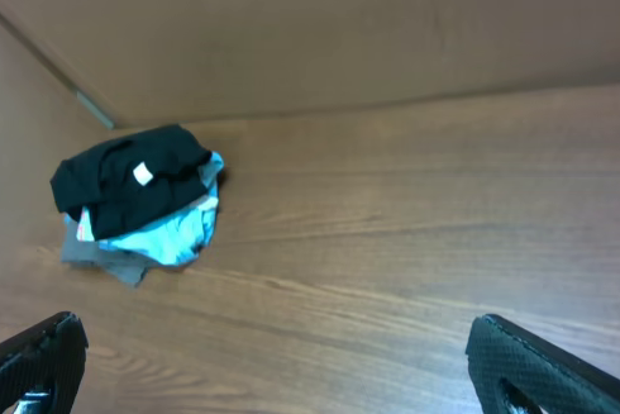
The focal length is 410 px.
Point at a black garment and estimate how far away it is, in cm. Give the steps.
Position in the image: (95, 184)
Edges: (65, 212), (200, 147)
Size in pixels = √((200 - 65)² + (212 - 147)²) = 150 px
Physical size ≈ 25.8 cm
Depth = focal length · physical size / size in pixels = 410 · 25.8 / 150 = 70.5 cm
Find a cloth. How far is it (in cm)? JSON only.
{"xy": [125, 263], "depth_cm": 75.6}
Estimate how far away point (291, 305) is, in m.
0.59
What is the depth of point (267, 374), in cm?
54.5
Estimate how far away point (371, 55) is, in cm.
68.5
